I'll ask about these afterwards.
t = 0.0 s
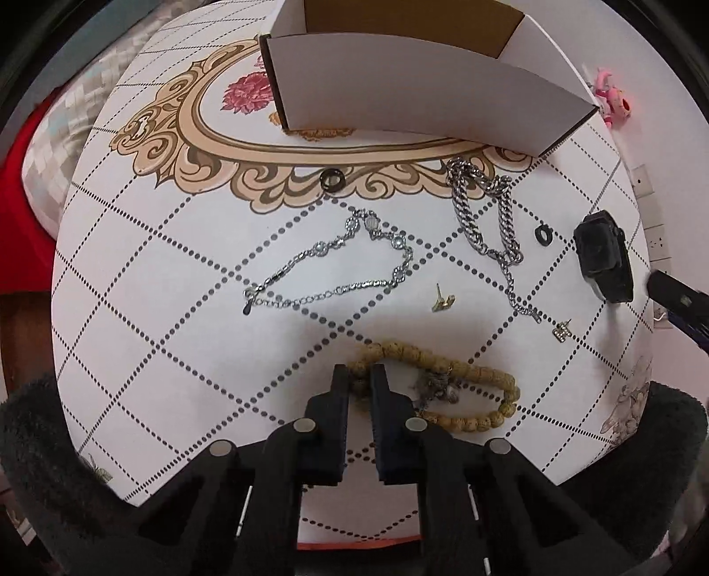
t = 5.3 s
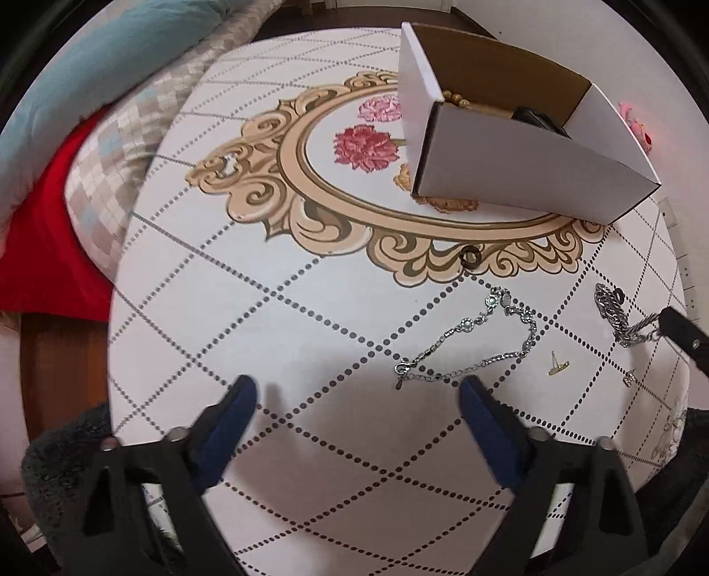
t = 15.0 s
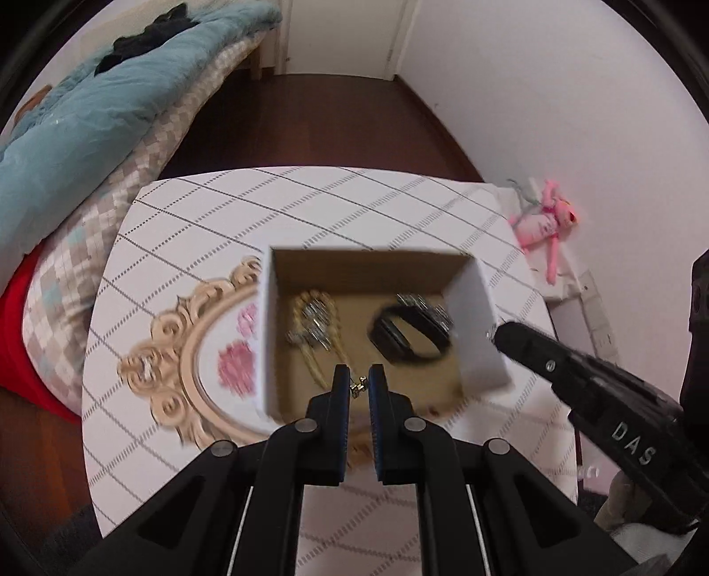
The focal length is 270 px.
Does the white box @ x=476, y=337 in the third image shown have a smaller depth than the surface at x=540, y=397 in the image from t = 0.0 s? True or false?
False.

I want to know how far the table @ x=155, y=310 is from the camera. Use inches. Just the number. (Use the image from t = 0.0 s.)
4.9

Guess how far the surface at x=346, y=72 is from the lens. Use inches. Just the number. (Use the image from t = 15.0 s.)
61.2

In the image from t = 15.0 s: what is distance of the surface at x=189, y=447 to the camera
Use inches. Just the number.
6.9

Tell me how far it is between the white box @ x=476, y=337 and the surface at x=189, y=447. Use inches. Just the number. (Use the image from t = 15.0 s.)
10.6

